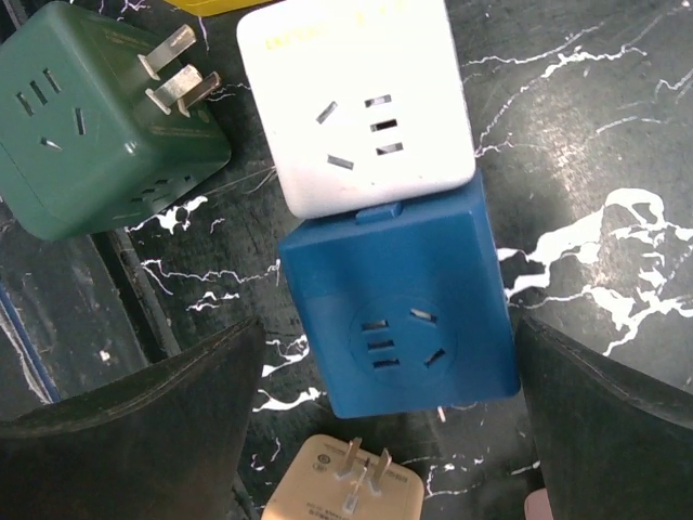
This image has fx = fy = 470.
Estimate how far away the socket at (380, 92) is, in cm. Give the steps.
Actual span ~ 5.5 cm
Opposite edges: (261, 118), (459, 75)
Span in pixels = sqrt((459 - 261)**2 + (118 - 75)**2) = 203 px
Depth = focal length * actual span / span in pixels = 470 * 5.5 / 203 = 12.7 cm
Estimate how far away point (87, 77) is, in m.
0.14
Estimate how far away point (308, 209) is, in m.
0.14
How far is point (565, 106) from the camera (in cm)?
16.9
